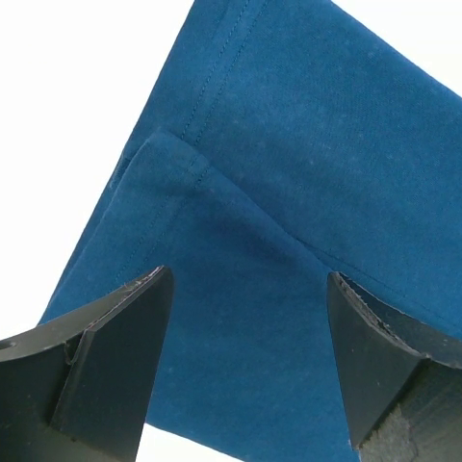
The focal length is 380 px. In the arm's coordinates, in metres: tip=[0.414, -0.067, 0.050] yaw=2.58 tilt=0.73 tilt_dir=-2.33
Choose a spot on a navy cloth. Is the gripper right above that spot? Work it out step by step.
Navy cloth: pixel (294, 154)
Where the gripper would land: (240, 261)
Error right in the picture ≈ 0.023 m
Error up in the picture ≈ 0.049 m
Picture right, in the arm's axes = (cos(yaw), sin(yaw)) = (cos(2.58), sin(2.58)) = (-0.846, 0.533)
Picture up, in the arm's axes = (-sin(yaw), cos(yaw)) = (-0.533, -0.846)
Move = error right × picture right + error up × picture up = 0.023 × (-0.846, 0.533) + 0.049 × (-0.533, -0.846) = (-0.046, -0.029) m
New position = tip + move = (0.414, -0.067) + (-0.046, -0.029) = (0.368, -0.096) m
Distance to move = √((-0.046)² + (-0.029)²) = 0.054 m
Lined up (within 0.02 m)? 0.054 ≥ 0.02, so no
